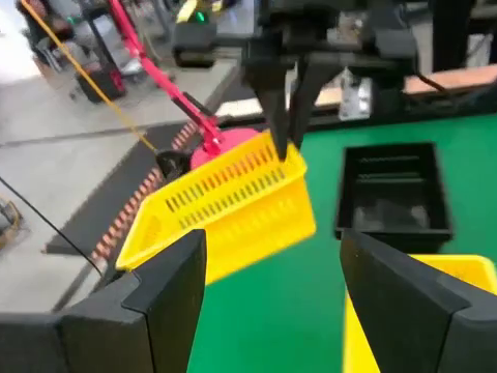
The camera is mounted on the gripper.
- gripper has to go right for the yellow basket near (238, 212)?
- no
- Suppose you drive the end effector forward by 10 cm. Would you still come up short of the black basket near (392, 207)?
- yes
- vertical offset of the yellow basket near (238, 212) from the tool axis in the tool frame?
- 0.037 m down.
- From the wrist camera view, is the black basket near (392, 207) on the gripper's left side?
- no
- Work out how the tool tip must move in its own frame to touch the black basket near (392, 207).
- 0.186 m right, 0.113 m down, 0.302 m forward.
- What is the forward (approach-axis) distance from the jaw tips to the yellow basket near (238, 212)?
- Approx. 0.112 m.
